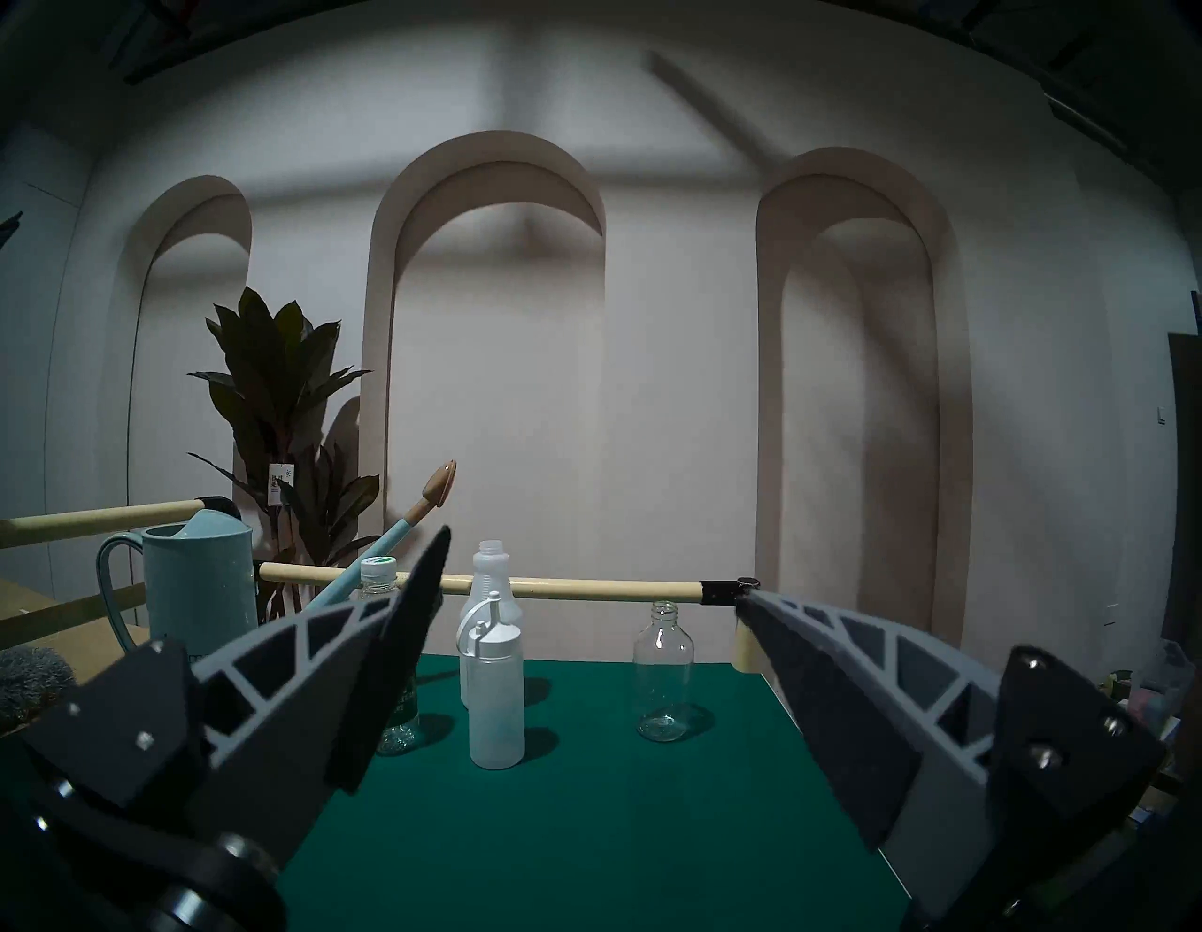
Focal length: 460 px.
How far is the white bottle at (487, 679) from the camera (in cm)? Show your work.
True size ≈ 4.9 cm
Opposite edges: (467, 681), (523, 676)
Apparent size = √((523 - 467)² + (681 - 676)²) = 56 px
Depth = focal length × true size / apparent size = 460 × 4.9 / 56 = 40.2 cm
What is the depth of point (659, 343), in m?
1.45
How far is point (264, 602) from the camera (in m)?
1.23
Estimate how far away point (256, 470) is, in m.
1.25
